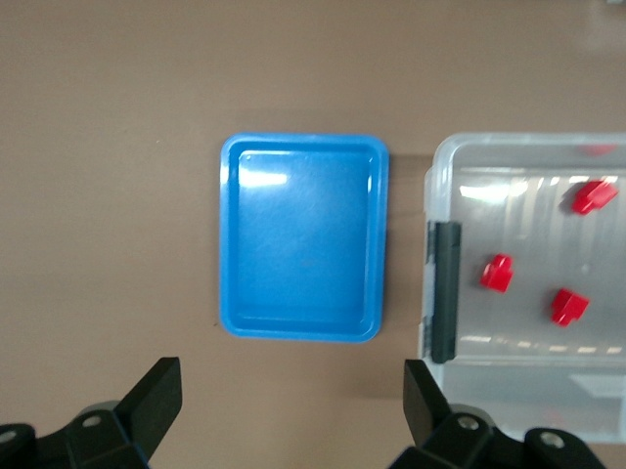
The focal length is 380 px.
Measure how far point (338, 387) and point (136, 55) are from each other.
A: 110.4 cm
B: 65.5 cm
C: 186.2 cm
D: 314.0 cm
B: 65.5 cm

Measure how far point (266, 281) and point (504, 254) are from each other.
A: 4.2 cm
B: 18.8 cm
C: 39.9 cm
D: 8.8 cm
C: 39.9 cm

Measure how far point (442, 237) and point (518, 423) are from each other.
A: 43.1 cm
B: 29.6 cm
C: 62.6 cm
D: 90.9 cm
B: 29.6 cm

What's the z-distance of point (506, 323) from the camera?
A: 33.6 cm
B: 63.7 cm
B: 63.7 cm

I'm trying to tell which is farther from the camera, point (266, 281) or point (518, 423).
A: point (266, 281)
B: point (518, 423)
A: point (266, 281)

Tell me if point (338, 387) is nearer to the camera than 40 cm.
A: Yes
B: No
B: No

